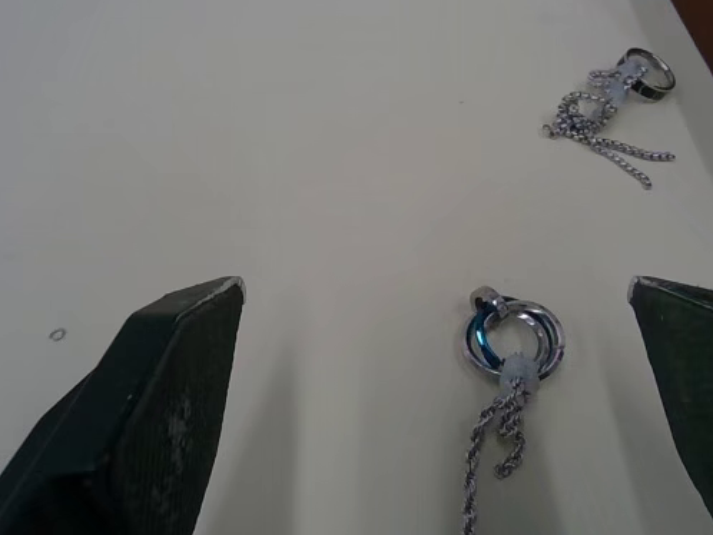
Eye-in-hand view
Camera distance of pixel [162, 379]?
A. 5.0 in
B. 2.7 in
B

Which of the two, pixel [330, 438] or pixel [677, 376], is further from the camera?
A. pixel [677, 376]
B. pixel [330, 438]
B

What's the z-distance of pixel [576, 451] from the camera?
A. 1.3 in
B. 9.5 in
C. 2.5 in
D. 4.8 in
D

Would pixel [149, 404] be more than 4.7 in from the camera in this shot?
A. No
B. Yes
A

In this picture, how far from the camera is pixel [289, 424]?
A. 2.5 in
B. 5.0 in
B

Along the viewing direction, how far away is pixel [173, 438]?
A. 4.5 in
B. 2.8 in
B

